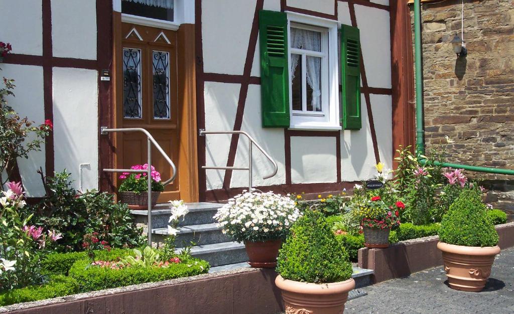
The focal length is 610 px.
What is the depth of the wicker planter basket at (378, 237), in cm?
685.2
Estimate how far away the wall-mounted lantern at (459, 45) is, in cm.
1022.7
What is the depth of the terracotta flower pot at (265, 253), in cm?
549.2
